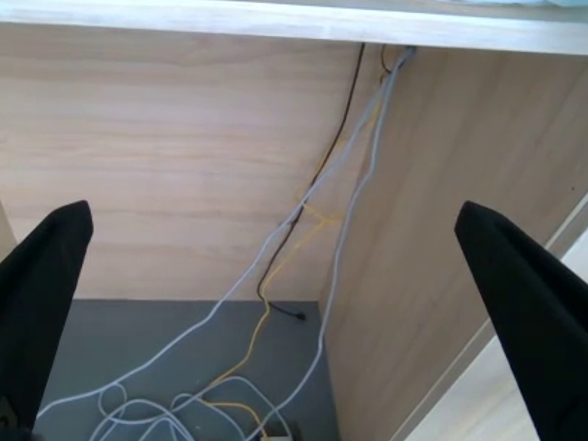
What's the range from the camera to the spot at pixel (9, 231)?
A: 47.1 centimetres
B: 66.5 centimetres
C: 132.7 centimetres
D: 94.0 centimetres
D

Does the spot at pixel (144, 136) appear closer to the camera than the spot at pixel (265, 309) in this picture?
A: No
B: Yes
B

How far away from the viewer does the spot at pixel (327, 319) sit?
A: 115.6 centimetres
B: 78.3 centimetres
A

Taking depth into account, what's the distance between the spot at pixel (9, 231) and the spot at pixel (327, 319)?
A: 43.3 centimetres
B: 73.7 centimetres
B

